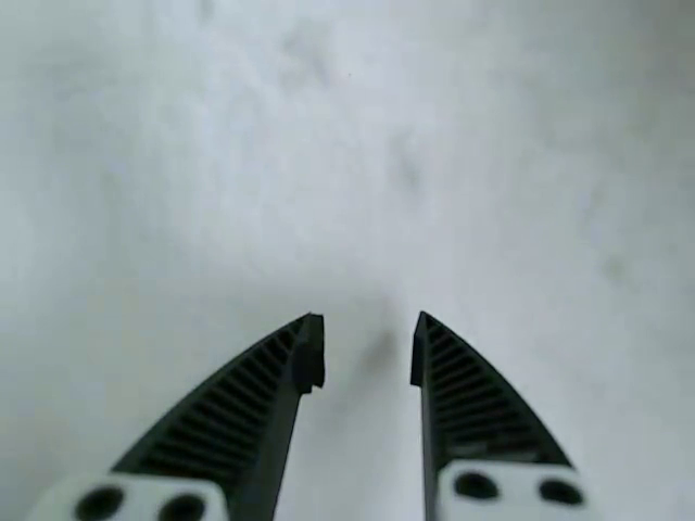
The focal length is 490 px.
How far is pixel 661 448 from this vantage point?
132mm

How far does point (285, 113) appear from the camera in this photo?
14.8cm

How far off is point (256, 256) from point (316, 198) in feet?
0.083

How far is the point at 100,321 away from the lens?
152mm

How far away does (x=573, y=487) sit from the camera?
7.3 cm

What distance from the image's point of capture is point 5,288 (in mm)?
155

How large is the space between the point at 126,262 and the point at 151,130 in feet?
0.136

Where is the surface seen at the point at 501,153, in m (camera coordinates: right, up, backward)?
(0.043, 0.030, -0.140)

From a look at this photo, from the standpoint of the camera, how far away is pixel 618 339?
0.134 metres

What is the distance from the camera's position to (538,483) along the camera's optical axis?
0.073 meters

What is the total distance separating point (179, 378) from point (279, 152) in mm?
75

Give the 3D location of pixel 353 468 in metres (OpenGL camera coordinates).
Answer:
(0.002, -0.060, -0.142)

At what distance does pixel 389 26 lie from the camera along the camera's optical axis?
144 millimetres

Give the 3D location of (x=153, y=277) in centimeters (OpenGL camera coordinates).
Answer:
(-6.0, -0.5, -15.1)

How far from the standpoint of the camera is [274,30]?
14.9cm

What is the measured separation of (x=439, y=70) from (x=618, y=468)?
0.121 m

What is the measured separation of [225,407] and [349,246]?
63 millimetres
